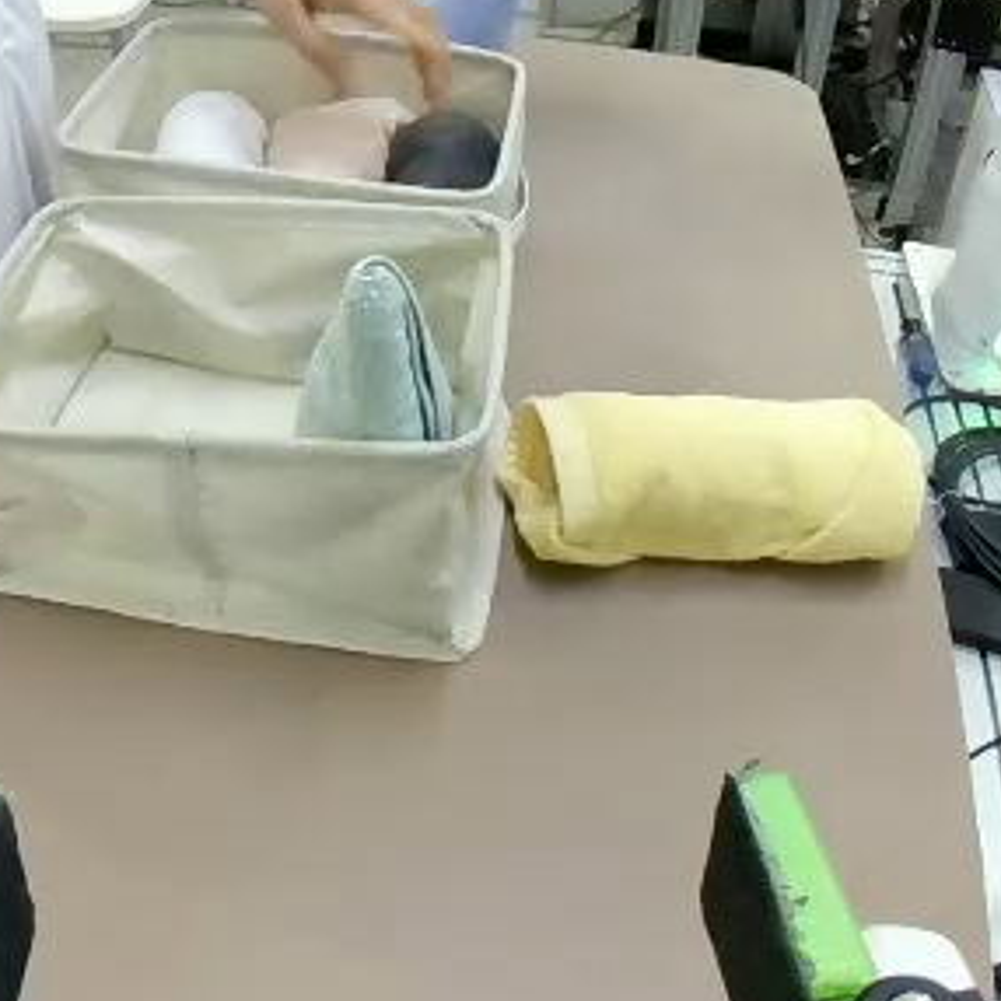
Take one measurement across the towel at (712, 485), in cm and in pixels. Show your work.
Real size ≈ 8.8 cm
Edges: (712, 400), (712, 561)
Size in pixels = 561 - 400 = 161 px
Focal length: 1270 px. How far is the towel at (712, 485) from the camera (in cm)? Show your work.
Distance from the camera = focal length * real size / size in pixels = 1270 * 8.8 / 161 = 69.4 cm
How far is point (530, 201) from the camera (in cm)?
97.4
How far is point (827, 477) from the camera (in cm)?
64.6
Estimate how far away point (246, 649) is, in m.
0.637
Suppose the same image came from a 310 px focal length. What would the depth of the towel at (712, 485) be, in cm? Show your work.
Distance from the camera = focal length * real size / size in pixels = 310 * 8.8 / 161 = 16.9 cm
